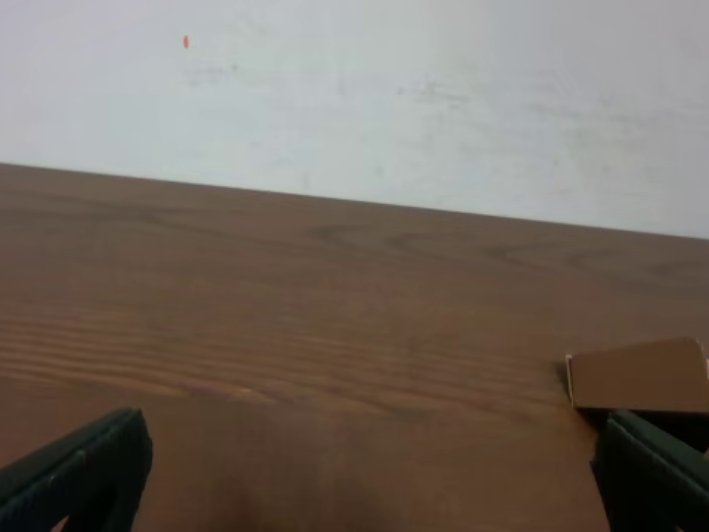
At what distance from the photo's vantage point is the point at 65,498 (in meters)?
0.073

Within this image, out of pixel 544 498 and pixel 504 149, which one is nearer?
pixel 544 498

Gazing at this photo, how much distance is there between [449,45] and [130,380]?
1.456 feet

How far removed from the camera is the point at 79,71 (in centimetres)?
55.1

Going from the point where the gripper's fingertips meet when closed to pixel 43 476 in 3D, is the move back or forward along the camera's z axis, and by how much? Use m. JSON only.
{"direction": "back", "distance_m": 0.027}

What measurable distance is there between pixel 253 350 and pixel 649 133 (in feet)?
1.660

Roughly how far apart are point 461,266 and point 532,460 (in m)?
0.236

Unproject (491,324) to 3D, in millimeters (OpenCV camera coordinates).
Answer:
(121, 52, 422)

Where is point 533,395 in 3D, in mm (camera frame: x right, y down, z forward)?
(133, 96, 351)

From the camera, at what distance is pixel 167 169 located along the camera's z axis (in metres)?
0.603

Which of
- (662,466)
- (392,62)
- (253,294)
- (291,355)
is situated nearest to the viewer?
(662,466)

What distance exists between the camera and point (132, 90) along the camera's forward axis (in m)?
0.558

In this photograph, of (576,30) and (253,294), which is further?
(576,30)

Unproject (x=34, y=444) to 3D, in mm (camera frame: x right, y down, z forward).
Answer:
(-183, 102, 278)

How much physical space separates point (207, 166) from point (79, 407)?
36.3 cm

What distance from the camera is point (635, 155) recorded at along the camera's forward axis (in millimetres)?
559

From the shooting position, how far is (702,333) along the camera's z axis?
0.441 meters

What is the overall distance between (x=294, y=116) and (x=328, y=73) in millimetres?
63

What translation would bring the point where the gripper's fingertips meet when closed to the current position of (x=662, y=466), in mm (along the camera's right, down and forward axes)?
(46, -3, -23)

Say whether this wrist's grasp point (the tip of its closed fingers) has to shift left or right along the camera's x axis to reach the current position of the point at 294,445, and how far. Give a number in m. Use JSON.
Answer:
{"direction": "left", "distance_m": 0.038}

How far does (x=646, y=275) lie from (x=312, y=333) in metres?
0.392

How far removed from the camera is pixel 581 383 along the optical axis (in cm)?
33.7

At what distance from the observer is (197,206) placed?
1.847 ft

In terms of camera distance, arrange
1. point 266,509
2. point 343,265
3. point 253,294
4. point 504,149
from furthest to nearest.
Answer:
point 504,149, point 343,265, point 253,294, point 266,509

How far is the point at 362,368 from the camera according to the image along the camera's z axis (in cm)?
35.8

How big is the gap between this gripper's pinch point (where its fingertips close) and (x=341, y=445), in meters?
0.217

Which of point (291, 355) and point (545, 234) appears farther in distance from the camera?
point (545, 234)
